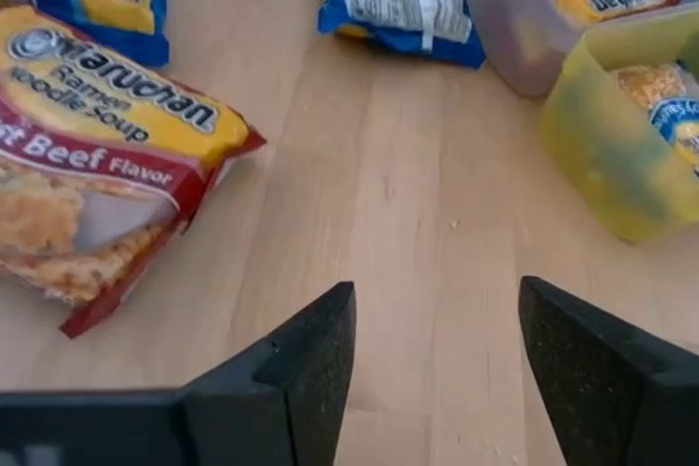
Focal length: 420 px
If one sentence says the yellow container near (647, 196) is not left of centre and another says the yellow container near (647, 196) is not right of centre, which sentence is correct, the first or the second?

the first

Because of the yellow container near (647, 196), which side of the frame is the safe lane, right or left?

left

